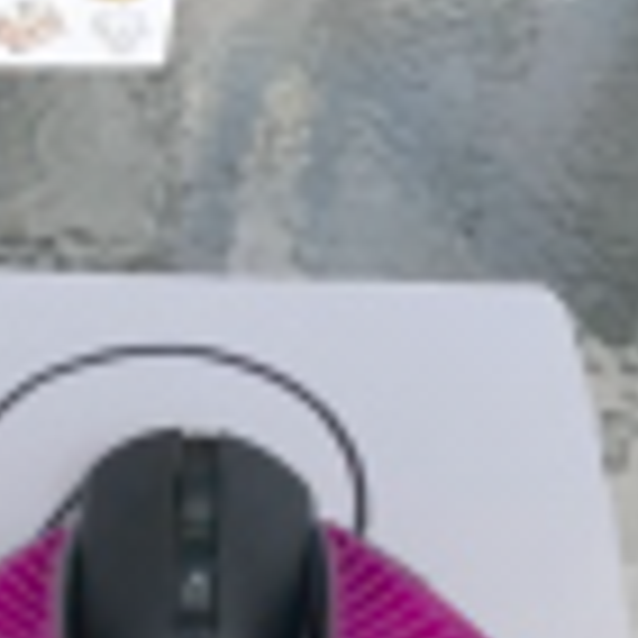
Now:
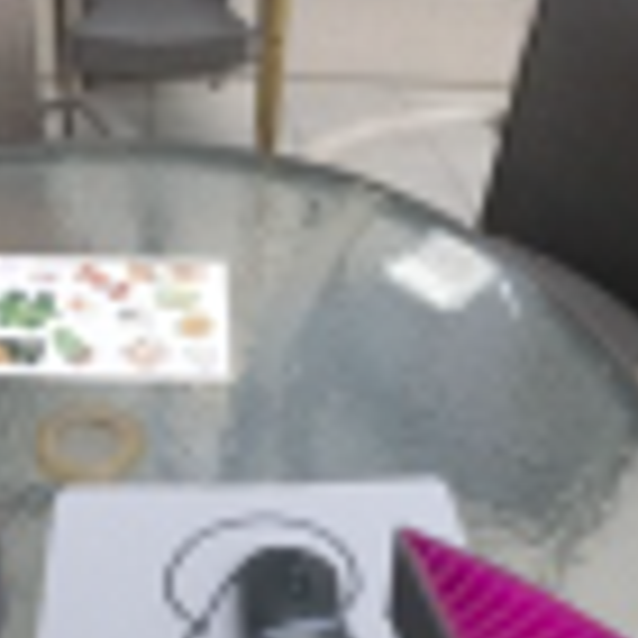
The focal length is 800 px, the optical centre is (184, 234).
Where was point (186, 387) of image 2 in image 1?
[84, 78]
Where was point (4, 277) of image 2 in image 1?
out of view
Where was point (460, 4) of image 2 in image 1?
out of view
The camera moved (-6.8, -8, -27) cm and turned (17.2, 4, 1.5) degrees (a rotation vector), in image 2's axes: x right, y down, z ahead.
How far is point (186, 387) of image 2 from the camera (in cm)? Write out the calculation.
Match in image 1: (84, 78)
Lens distortion: small
With the camera's turn undone = (84, 78) rotated by (-17.2, -4, -1.5) degrees = (27, 324)
Shift in x = 27 - 186 = -159 px
Pixels from centre = 27 - 184 = -157 px
Depth = (focal length * move right - pixels from centre * move ahead) / shift = (800 * (-6.8) - (-157) * (-27)) / (-159) = (-5440 - 4239) / (-159) = -9679 / (-159) = 60.9 cm
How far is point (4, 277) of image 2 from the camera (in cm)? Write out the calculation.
Match in image 1: out of view, so can't triangulate
Depth ≈ 70.4 cm
